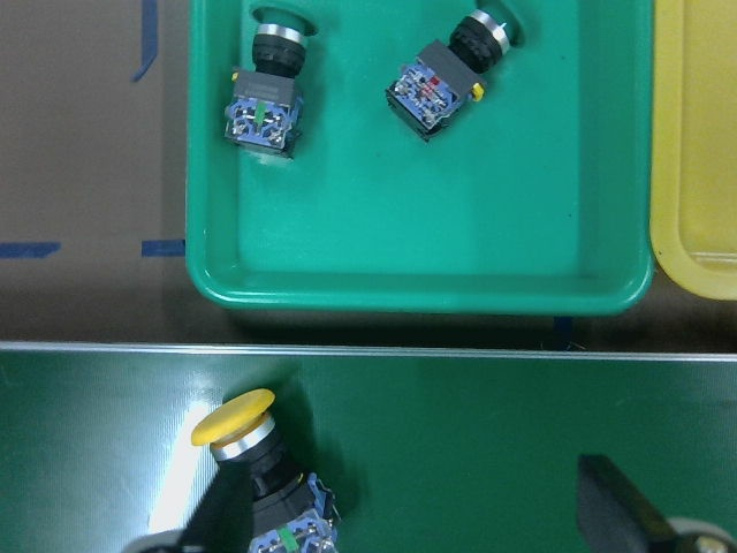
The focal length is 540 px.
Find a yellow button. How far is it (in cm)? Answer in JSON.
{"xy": [242, 411], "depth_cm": 23.5}
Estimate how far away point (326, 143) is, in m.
0.313
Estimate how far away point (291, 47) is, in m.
0.292
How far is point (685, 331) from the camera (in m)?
0.303
